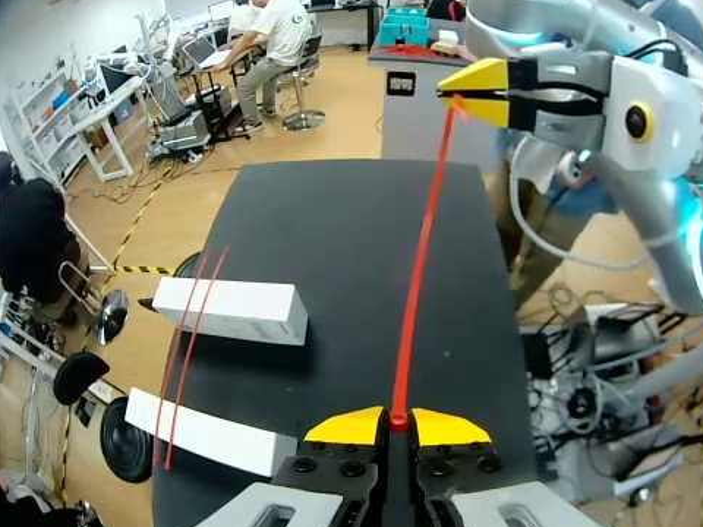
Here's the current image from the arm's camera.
I'm trying to figure out if the black bench at column 353, row 223 or the spot at pixel column 270, row 327 is closer to the camera. Which?
Answer: the spot at pixel column 270, row 327
what is the distance from camera to the spot at pixel column 306, row 154 minus the distance to the spot at pixel column 630, row 119
Answer in centimetres. No need to be exact.
Answer: about 211 centimetres
What's the as-the-crow-flies distance from the spot at pixel column 538, row 59 to the black bench at column 353, row 223? Answer in centimetres. No need to be exact.
Answer: about 57 centimetres
